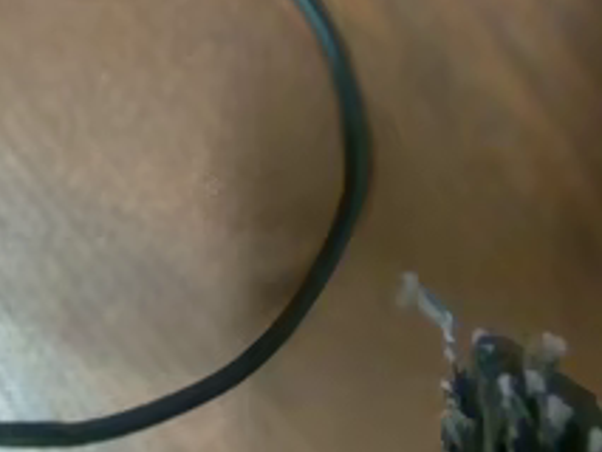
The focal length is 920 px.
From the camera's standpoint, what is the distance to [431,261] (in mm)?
231

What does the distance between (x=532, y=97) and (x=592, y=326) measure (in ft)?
0.180

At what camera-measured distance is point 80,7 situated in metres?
0.220

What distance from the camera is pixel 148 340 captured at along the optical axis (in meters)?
0.220

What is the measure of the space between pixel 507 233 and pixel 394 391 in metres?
0.046

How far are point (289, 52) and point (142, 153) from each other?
0.044 meters

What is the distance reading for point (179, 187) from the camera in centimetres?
22.2

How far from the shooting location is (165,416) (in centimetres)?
22.0

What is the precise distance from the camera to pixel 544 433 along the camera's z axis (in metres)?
0.087

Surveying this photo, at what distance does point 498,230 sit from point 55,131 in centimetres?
10.8

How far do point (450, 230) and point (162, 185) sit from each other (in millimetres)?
69

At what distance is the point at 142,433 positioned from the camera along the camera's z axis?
0.219 m

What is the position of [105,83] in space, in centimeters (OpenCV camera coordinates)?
(-4.8, -3.5, 22.0)

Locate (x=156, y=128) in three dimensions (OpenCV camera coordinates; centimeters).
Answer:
(-3.5, -2.4, 22.2)

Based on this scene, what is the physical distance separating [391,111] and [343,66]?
0.052 ft

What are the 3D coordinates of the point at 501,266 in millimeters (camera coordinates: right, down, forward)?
(45, 9, 233)

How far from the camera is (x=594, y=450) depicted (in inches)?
3.15

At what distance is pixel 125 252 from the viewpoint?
0.721ft
